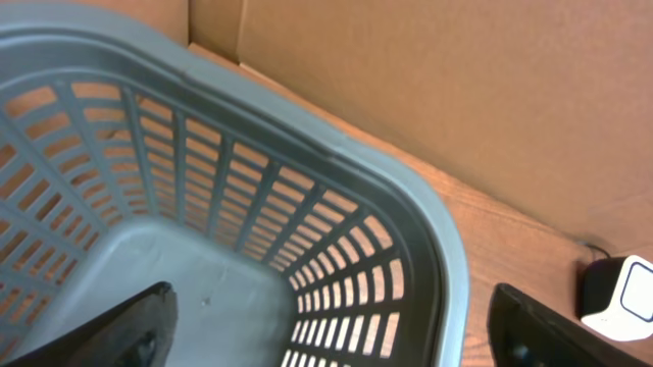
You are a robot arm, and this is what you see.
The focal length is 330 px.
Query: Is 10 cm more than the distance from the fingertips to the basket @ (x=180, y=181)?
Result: No
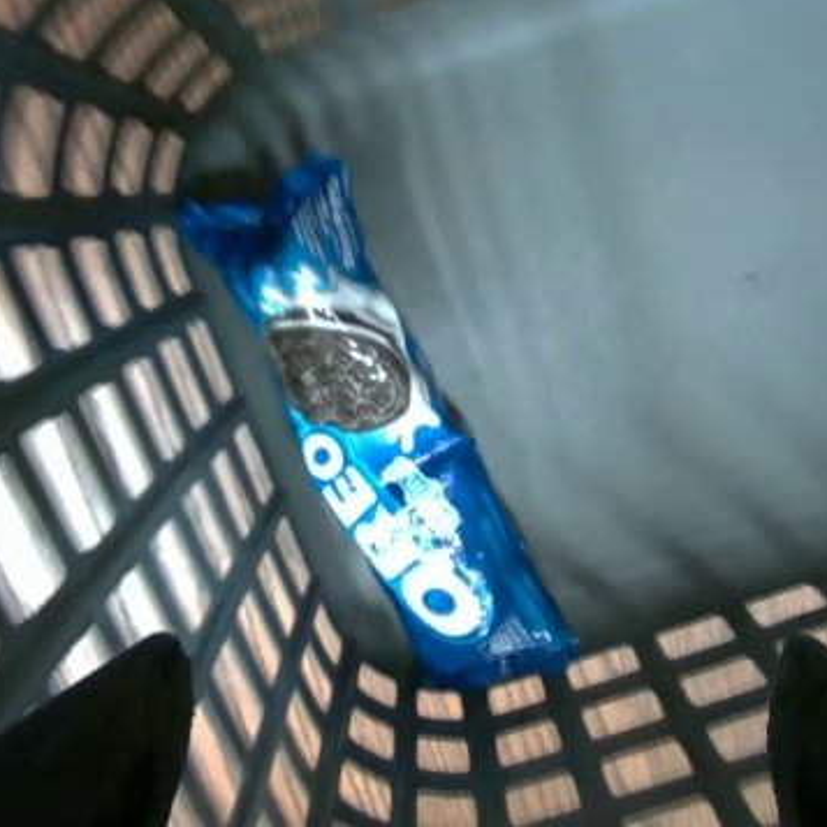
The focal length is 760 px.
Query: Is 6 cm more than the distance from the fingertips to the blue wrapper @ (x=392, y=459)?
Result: No
